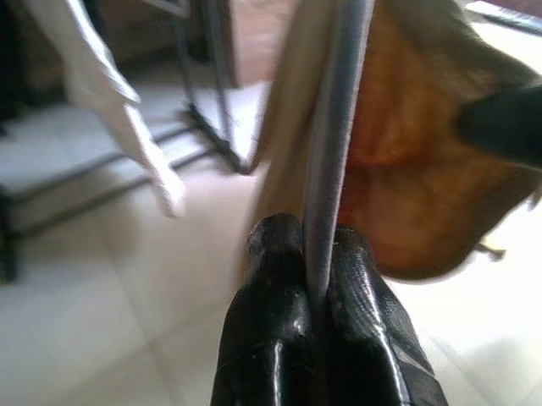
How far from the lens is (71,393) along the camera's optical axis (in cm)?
77.4

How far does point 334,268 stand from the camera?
6.8 centimetres

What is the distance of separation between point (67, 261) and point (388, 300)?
3.425ft

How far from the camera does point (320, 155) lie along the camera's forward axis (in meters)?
0.07

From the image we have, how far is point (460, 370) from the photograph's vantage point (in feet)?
2.51

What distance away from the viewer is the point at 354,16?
2.62 inches

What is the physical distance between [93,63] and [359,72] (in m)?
0.64

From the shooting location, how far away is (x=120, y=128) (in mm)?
648

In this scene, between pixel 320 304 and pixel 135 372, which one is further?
pixel 135 372

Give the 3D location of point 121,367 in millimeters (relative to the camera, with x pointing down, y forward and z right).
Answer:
(385, 792, -356)

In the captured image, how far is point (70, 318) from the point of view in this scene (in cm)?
84.2

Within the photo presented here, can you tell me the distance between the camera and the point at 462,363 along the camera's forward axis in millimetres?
774

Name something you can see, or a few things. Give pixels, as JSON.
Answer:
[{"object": "hanger", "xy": [334, 144]}]

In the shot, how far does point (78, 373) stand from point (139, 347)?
0.15m

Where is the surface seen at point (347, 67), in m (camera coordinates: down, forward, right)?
(-0.027, 0.067, 0.015)

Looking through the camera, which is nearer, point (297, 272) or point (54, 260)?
point (297, 272)

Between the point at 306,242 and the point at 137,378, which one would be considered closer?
the point at 306,242
